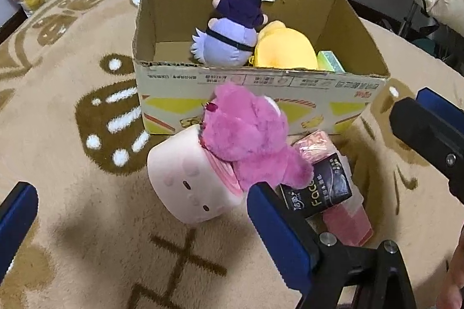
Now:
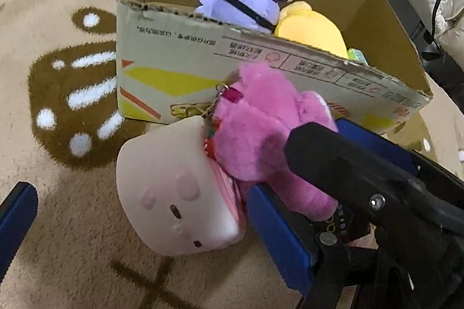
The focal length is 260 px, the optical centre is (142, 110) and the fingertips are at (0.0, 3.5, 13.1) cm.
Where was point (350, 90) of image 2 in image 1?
[304, 88]
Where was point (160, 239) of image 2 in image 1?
[181, 210]
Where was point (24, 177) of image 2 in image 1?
[82, 184]
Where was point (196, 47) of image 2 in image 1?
[186, 81]
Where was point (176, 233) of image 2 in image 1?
[190, 201]
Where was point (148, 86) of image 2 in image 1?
[162, 109]
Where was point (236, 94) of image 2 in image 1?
[214, 106]
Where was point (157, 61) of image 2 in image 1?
[164, 92]
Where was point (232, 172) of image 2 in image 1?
[219, 155]
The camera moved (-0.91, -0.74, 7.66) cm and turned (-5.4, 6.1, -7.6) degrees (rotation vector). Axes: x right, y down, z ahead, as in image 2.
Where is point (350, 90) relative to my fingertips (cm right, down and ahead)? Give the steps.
Same point in image 1: (304, 88)
Lens distortion: too large to triangulate
Estimated depth ≈ 11.8 cm
Right of the camera ≈ 12.5 cm
Down from the camera ≈ -1.2 cm
From the fingertips = (right, down, depth) − fingertips = (12.5, -1.2, 11.8) − (0.0, 3.5, 13.1) = (12.5, -4.7, -1.3) cm
Would closing now pinch that exact spot? no
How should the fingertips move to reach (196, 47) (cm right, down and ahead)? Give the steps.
Same point in image 1: (186, 81)
Lens distortion: small
Without the rotation = (186, 81) rotated by (5.4, -6.1, 7.6) degrees = (163, 61)
Shift in x = 163 − 196 = -33 px
Pixels from centre = 163 − 142 = 21 px
Depth = (focal length × move right − pixels from centre × move ahead) ÷ shift = (260 × (-0.91) − 21 × 7.66) ÷ (-33) = (-236.6 − 160.86) ÷ (-33) = -397.46 ÷ (-33) = 12.0 cm
Right of the camera ≈ 2.6 cm
Down from the camera ≈ -3.1 cm
From the fingertips = (right, down, depth) − fingertips = (2.6, -3.1, 12.0) − (0.0, 3.5, 13.1) = (2.6, -6.6, -1.1) cm
Would closing now pinch that exact spot? no
